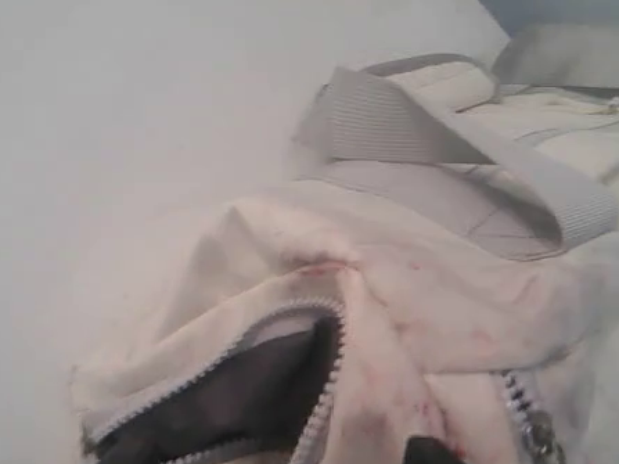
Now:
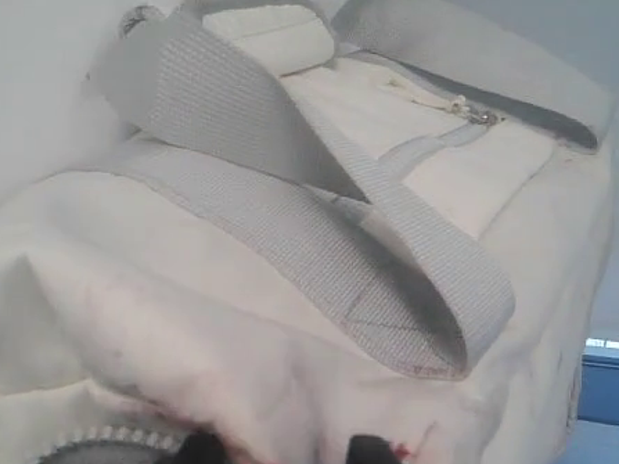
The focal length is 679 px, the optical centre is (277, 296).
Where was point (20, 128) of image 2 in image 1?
[248, 186]
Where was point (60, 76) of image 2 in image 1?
[272, 151]
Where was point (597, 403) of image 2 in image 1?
out of view
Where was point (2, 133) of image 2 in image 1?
[237, 191]
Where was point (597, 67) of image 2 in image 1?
out of view
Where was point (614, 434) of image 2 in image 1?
out of view
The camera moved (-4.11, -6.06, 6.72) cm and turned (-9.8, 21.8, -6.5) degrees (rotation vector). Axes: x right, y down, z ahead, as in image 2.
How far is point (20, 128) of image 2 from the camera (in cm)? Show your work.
In image 1: (248, 186)
Lens distortion: small
Corrected for the turn = (248, 186) rotated by (9.8, -21.8, 6.5) degrees = (-15, 25)
Shift in y = 25 − 128 = -103 px
Pixels from centre = 25 − 296 = -271 px
Depth = (focal length × move down − pixels from centre × move ahead) / shift = (679 × (-6.06) − (-271) × 6.72) / (-103) = (-4114.74 − (-1821.12)) / (-103) = -2293.62 / (-103) = 22.3 cm
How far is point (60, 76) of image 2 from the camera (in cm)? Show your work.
In image 1: (272, 151)
Lens distortion: small
Corrected for the turn = (272, 151) rotated by (9.8, -21.8, 6.5) degrees = (18, -10)
Shift in y = -10 − 76 = -86 px
Pixels from centre = -10 − 296 = -306 px
Depth = (focal length × move down − pixels from centre × move ahead) / shift = (679 × (-6.06) − (-306) × 6.72) / (-86) = (-4114.74 − (-2056.32)) / (-86) = -2058.42 / (-86) = 23.9 cm
